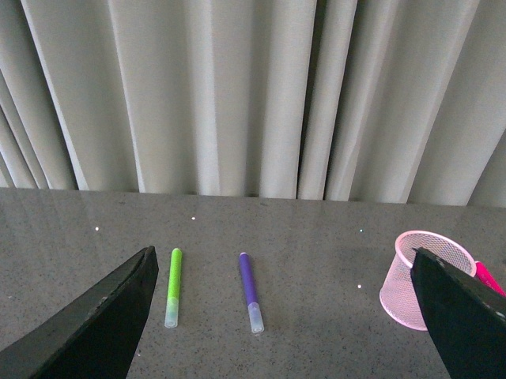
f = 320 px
Measured at the fingertips, my distance to the purple pen located at <248, 283> is 359 mm.
